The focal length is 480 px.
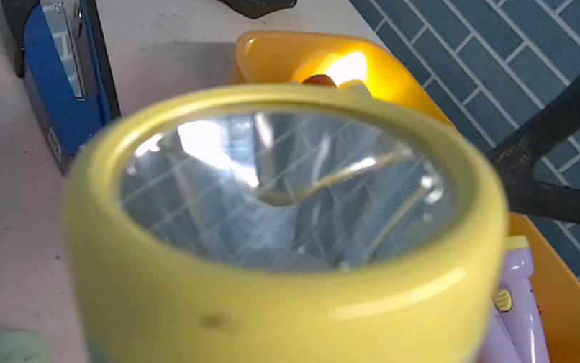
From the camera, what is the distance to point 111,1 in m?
0.419

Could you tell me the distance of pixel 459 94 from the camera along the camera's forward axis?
0.728m

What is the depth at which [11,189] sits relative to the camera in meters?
0.267

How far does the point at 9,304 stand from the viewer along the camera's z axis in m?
0.235

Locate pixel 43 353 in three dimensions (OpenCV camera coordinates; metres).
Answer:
(-0.107, 0.069, 0.206)

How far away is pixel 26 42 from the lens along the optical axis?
0.301 meters

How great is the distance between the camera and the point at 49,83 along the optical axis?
0.292m

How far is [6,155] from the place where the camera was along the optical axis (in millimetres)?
277

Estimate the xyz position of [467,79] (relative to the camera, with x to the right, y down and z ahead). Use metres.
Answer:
(0.256, -0.138, 0.716)

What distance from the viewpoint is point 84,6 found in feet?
1.090

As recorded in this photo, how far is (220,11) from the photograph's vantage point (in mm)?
512

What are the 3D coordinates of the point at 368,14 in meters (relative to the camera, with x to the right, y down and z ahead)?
(0.123, -0.250, 0.781)

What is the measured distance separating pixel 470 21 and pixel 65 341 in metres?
0.650
